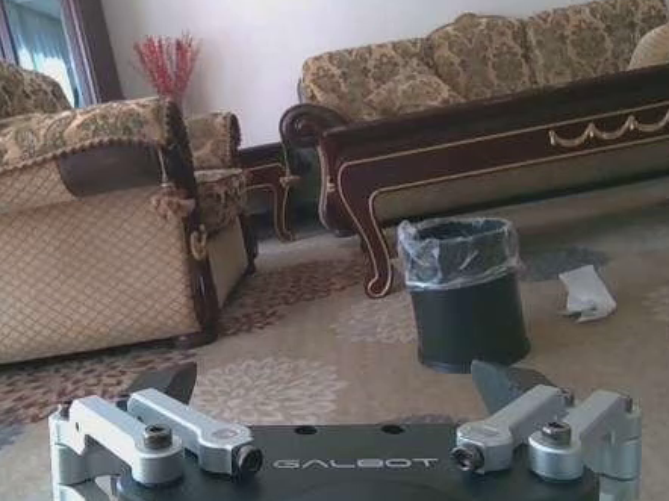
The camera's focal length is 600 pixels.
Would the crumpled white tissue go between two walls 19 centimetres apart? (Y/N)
Y.
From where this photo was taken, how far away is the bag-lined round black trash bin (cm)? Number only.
109.6
